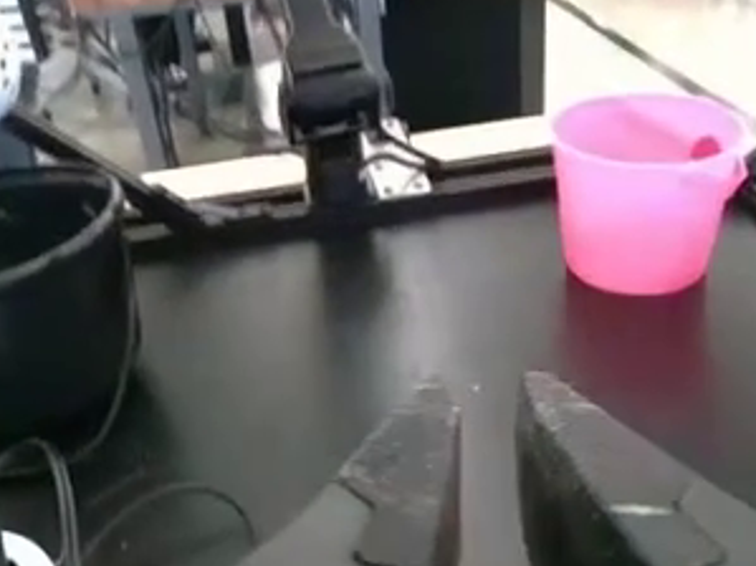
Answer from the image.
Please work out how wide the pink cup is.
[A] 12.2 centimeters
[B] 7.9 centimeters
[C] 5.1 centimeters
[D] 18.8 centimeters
A

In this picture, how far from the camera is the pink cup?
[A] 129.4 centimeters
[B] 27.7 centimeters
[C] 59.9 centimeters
C

